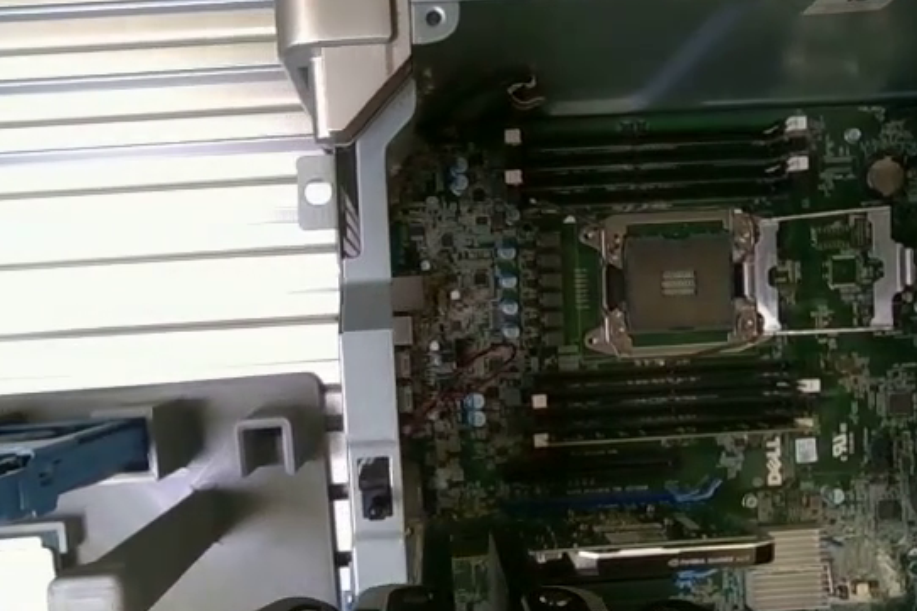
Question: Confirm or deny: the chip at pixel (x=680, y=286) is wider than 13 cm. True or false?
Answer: False.

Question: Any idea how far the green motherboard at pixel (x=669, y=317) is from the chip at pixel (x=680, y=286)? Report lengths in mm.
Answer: 17

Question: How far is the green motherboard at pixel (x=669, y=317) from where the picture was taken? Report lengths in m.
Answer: 0.356

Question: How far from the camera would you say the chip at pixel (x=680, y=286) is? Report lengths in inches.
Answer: 14.0

